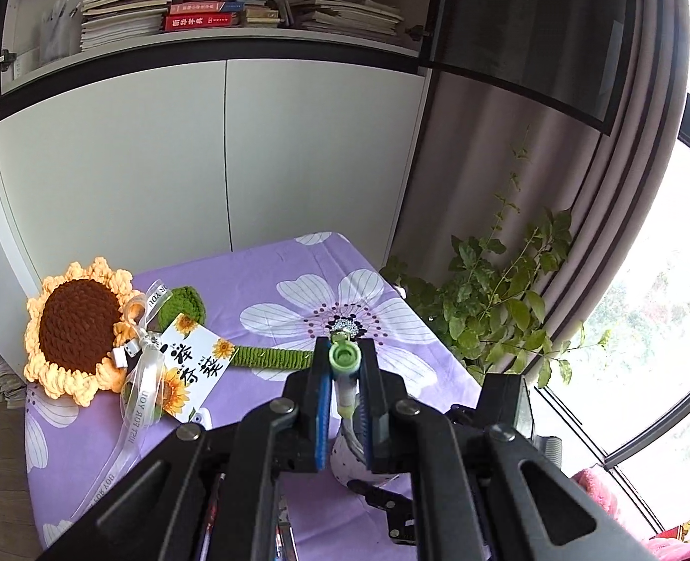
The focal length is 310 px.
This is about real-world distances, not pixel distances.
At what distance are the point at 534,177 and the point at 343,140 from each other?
47.0 cm

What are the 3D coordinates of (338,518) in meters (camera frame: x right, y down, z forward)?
(-0.007, 0.223, 0.222)

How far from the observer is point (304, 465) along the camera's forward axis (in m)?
0.066

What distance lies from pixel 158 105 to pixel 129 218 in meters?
0.245

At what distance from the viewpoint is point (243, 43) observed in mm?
436

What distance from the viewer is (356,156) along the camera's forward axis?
74.2cm

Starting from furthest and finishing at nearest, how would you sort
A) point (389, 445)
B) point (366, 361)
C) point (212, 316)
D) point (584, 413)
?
point (584, 413)
point (212, 316)
point (366, 361)
point (389, 445)

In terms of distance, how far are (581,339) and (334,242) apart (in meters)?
0.632

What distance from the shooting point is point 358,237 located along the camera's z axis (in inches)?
37.21

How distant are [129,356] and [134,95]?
449 millimetres

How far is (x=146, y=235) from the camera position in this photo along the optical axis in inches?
22.30

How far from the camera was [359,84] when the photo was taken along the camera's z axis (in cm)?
60.4

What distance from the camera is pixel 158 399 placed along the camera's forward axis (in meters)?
0.250

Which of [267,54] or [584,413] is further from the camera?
[584,413]

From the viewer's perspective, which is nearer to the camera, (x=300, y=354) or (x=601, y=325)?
(x=300, y=354)

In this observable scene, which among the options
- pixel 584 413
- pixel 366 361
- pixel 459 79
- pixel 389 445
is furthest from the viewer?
pixel 584 413

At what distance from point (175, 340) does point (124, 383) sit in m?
0.086

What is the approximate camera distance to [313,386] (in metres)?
0.087

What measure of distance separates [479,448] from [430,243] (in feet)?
3.056

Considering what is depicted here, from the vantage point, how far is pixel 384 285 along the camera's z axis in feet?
1.576

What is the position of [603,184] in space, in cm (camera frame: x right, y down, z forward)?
(55.0, -19.9, 45.1)

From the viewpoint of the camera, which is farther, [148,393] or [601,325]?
[601,325]

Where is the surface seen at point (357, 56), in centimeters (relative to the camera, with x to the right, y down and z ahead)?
(2.7, -51.6, 57.1)
